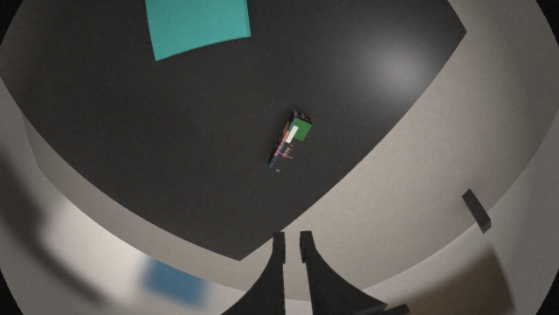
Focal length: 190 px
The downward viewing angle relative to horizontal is 54 deg.
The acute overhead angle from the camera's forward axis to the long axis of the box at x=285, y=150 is 21 deg.
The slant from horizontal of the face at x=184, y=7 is 0 deg.
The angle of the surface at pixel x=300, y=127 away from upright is 90 deg.
